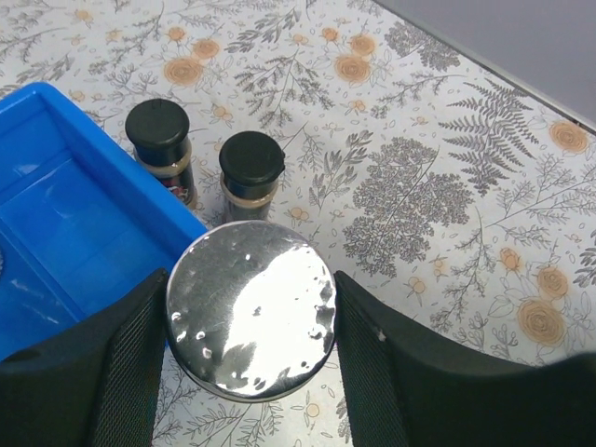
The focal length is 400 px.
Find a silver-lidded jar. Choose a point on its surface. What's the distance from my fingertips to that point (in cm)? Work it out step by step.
Where the fingertips would meet: pixel (254, 278), depth ≈ 14.9 cm
Silver-lidded jar: pixel (250, 307), depth ≈ 12.6 cm
Forward = object depth − fingertip depth = 12.6 − 14.9 = -2.3 cm
Right of the fingertips ≈ -0.1 cm
Down from the fingertips ≈ 0.6 cm
Distance = √(forward² + right² + down²) = √((-2.3)² + (-0.1)² + 0.6²) = 2.4 cm
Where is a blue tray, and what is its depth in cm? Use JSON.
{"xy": [26, 168], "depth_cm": 32.5}
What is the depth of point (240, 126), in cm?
39.2
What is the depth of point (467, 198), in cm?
37.7
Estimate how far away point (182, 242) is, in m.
0.268
